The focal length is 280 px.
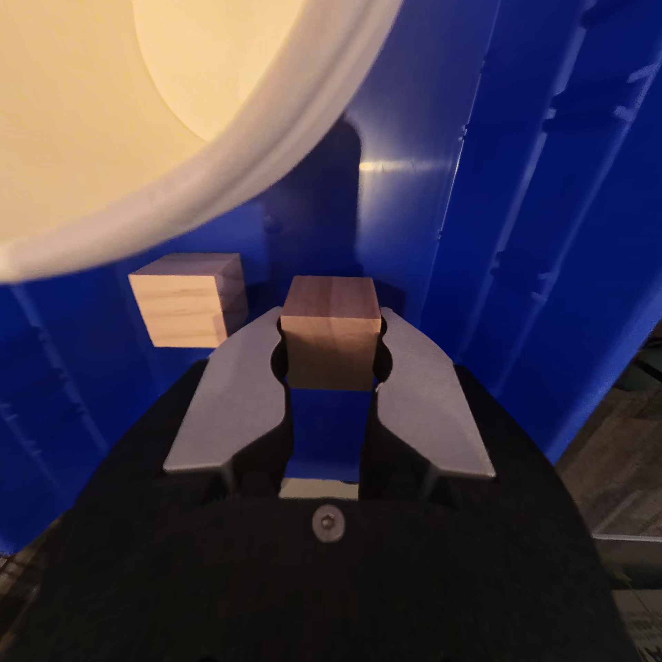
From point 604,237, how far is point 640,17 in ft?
0.158

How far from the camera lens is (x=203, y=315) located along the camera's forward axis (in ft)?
0.436

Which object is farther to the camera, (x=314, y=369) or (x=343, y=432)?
(x=343, y=432)

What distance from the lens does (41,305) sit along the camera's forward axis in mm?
124

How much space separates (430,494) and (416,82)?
155 mm

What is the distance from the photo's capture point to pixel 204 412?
0.074m

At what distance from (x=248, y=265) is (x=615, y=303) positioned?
152 mm

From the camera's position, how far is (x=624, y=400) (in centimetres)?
118.5

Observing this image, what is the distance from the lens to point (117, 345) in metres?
0.168

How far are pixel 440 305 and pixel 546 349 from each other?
0.220ft

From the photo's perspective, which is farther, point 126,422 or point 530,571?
point 126,422

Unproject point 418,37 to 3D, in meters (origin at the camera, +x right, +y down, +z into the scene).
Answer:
(0.035, -0.118, 0.112)

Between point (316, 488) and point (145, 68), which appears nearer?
point (145, 68)

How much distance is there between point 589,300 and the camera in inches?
2.92

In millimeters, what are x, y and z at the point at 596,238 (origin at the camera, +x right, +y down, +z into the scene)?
(69, -24, 73)

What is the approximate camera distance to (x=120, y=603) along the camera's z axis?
1.57 inches

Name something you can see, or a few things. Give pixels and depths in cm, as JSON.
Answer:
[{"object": "wooden cube", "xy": [329, 331], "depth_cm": 10.9}, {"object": "blue bin", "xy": [537, 214], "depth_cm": 9.0}]

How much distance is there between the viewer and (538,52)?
0.294 ft
